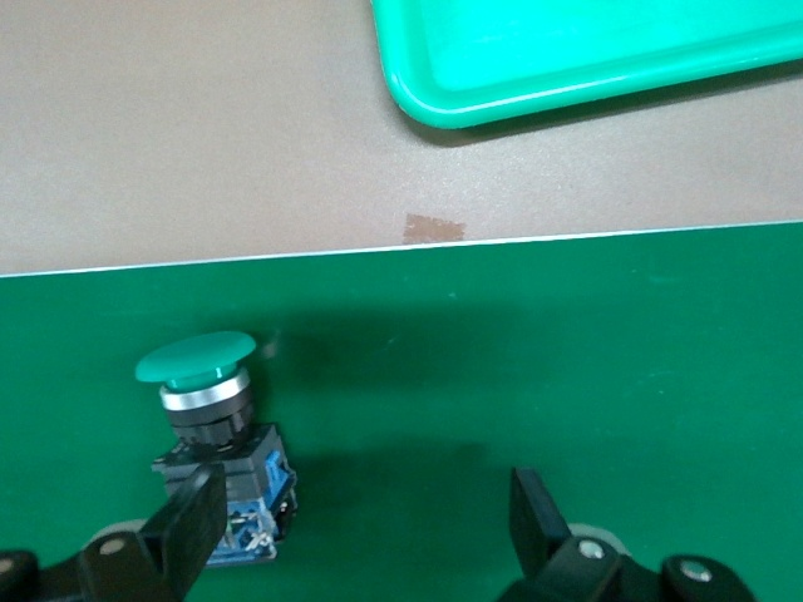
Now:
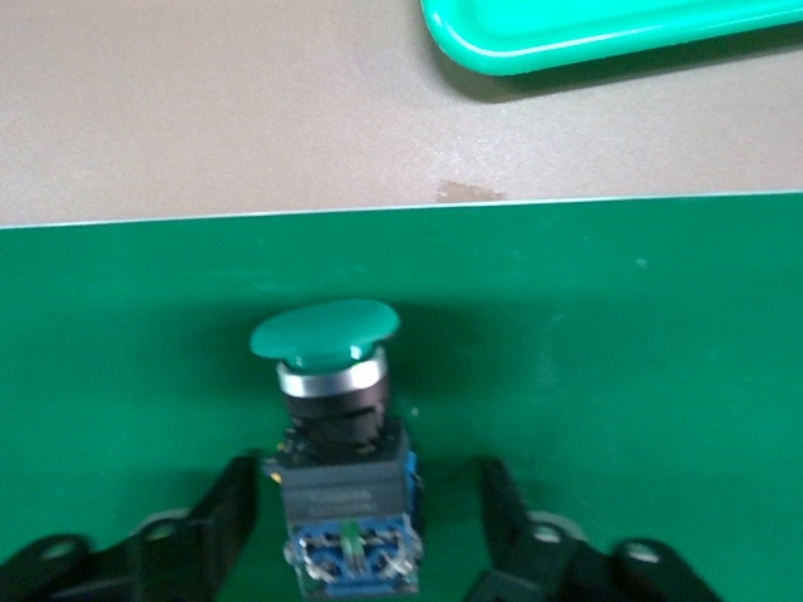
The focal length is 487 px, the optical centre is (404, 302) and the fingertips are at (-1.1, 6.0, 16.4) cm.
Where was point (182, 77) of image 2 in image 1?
[182, 132]
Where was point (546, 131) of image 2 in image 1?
[497, 169]
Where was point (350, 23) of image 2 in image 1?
[327, 82]
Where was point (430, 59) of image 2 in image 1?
[395, 111]
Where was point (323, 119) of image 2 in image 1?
[305, 165]
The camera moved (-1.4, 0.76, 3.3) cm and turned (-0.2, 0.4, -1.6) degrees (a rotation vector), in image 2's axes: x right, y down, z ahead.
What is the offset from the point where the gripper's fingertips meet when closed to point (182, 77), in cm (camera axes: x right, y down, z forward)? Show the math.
Match in image 1: (182, 132)
Lens distortion: small
With the camera's turn undone = (182, 132) rotated by (0.2, -0.4, 1.6) degrees = (182, 123)
Parallax in y = 123 - 77 = 46 px
Pixels from centre = 123 - 302 = -179 px
Depth = (focal length * move down - pixels from centre * move ahead) / parallax = (487 * 0.76 - (-179) * 3.3) / 46 = (370.12 - (-590.7)) / 46 = 960.82 / 46 = 20.9 cm
Right of the camera: about -9.6 cm
Down from the camera: about -9.8 cm
Offset = (right, down, depth) - fingertips = (-9.6, -9.8, 20.9) - (-1.1, 6.0, 16.4) = (-8.5, -15.8, 4.5) cm
Would the fingertips close on that exact spot? no
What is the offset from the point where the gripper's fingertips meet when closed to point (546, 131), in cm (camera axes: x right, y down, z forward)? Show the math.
Match in image 1: (497, 169)
Lens distortion: small
With the camera's turn undone = (497, 169) rotated by (0.2, -0.4, 1.6) degrees = (497, 170)
Parallax in x = 497 - 546 = -49 px
Pixels from centre = 497 - 404 = 93 px
Depth = (focal length * move right - pixels from centre * move ahead) / parallax = (487 * (-1.4) - 93 * 3.3) / (-49) = (-681.8 - 306.9) / (-49) = -988.7 / (-49) = 20.2 cm
Right of the camera = (x - centre x) * depth / focal length = (546 - 404) * 20.2 / 487 = 5.9 cm
Down from the camera = (y - centre y) * depth / focal length = (131 - 302) * 20.2 / 487 = -7.1 cm
Offset = (right, down, depth) - fingertips = (5.9, -7.1, 20.2) - (-1.1, 6.0, 16.4) = (7.0, -13.1, 3.8) cm
Would the fingertips close on that exact spot? no
